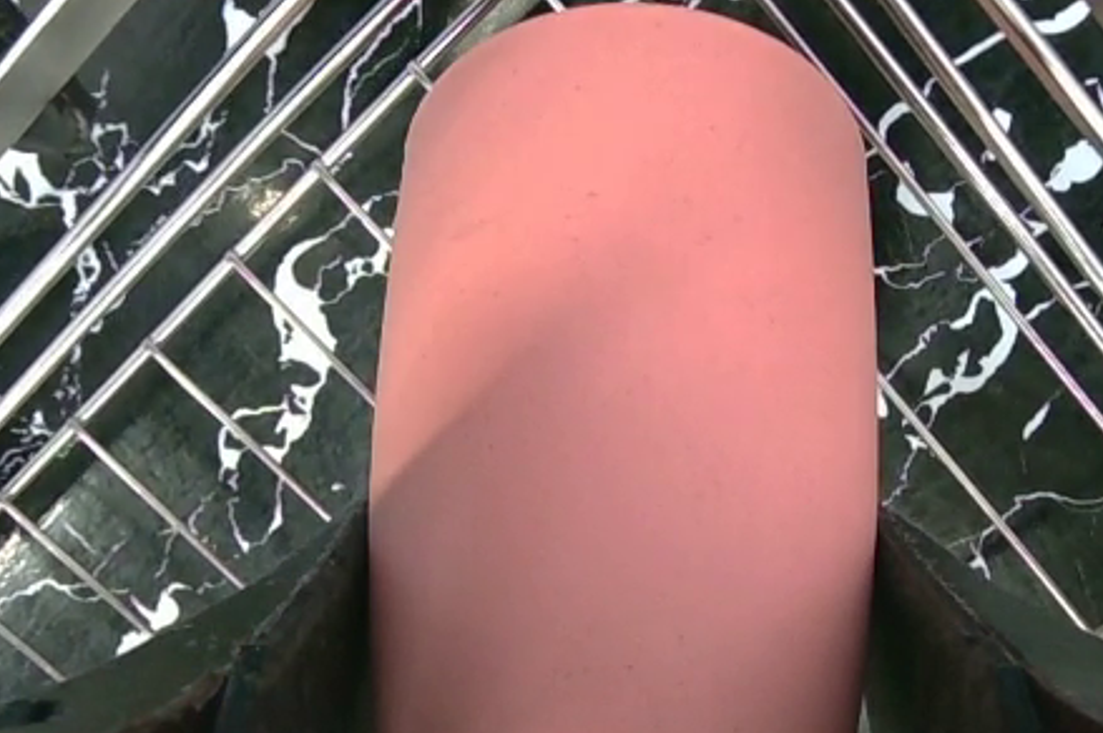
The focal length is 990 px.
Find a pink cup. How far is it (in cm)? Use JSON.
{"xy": [621, 410], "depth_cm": 10.7}
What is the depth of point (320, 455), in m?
0.256
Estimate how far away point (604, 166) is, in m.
0.118
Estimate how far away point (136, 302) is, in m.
0.246
